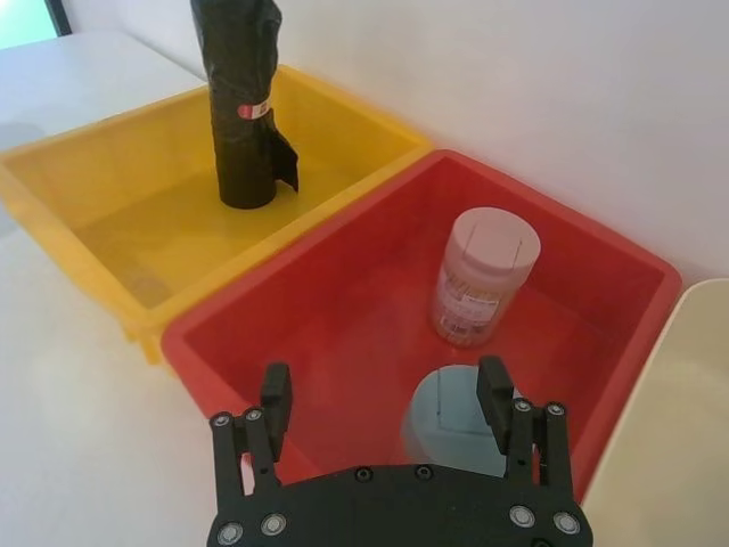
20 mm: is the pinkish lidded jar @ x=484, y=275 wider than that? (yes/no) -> Yes
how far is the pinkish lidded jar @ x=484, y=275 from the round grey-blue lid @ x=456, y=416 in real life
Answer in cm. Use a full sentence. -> The 3D distance between the round grey-blue lid @ x=456, y=416 and the pinkish lidded jar @ x=484, y=275 comes to 9.2 cm.
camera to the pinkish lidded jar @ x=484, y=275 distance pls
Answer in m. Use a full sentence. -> The range from the camera to the pinkish lidded jar @ x=484, y=275 is 0.242 m.
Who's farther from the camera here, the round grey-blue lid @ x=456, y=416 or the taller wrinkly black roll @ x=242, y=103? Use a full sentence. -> Comparing the round grey-blue lid @ x=456, y=416 with the taller wrinkly black roll @ x=242, y=103, the object at greater depth is the taller wrinkly black roll.
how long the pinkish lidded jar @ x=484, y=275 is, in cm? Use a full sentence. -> From one end to the other, the pinkish lidded jar @ x=484, y=275 is roughly 8.9 cm.
